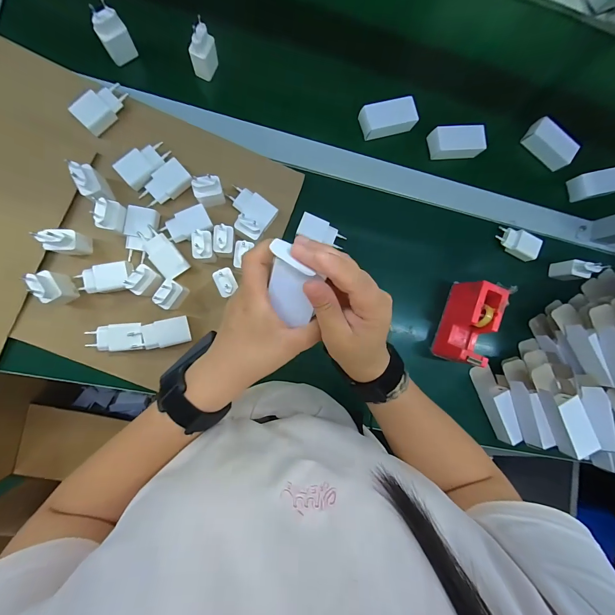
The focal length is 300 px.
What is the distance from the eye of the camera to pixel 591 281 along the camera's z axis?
0.577 metres

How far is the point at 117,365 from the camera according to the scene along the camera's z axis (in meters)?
0.441

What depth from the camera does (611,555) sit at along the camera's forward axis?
0.897m

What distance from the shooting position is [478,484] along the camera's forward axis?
28.9 cm

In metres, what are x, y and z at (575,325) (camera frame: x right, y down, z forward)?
(0.427, 0.028, 0.477)

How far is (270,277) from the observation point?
0.243m

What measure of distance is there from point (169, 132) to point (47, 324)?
1.144ft

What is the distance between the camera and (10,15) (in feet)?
1.466

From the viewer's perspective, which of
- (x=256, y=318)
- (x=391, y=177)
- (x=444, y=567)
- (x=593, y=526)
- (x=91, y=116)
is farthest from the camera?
(x=593, y=526)

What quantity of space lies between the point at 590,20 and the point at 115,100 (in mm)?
925

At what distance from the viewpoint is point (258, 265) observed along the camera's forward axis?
233mm

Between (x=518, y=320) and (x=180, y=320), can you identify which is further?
(x=518, y=320)

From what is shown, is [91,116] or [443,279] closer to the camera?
[91,116]

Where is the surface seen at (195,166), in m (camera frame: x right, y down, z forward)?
(-0.201, -0.251, 0.536)

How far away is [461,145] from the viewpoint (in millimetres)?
527

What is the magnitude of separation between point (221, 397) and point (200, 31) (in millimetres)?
512

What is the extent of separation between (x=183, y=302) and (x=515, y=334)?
59.3 cm

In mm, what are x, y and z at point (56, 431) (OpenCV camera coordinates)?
(-742, 366, 890)

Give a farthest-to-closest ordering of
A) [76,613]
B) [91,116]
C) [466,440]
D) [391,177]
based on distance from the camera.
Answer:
[391,177] > [91,116] > [466,440] > [76,613]

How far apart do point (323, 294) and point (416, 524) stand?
15.7 cm

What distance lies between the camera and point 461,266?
0.665 meters

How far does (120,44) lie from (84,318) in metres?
0.413

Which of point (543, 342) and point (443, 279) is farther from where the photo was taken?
point (443, 279)
